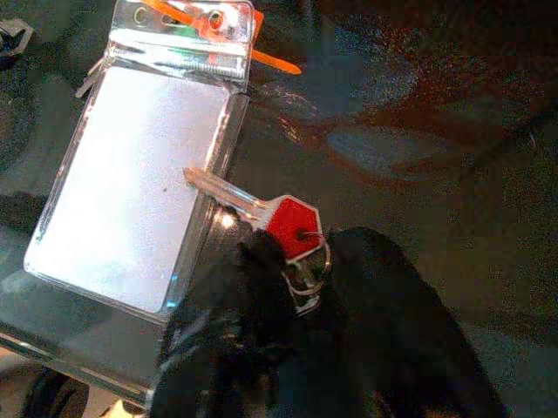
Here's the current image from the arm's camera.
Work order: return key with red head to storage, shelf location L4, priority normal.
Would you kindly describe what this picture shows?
A dark gripper holds a red-headed key on a metal ring over a dark, shiny surface, next to a clear plastic badge holder with a white card and an orange strip at its top.
Let me check the distance from the red-headed key at (292,225) to point (232,145). Answer in centimeters. Round it. Tell me briefly.
Looks like 4 cm.
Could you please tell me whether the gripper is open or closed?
Closed, holding something
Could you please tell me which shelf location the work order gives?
The work order gives shelf location L4.
Is the red-headed key at (292,225) further away from the camera than point (247,291)? (Y/N)
Y
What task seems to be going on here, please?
The gripper seems to be picking up or moving a key by its ring.
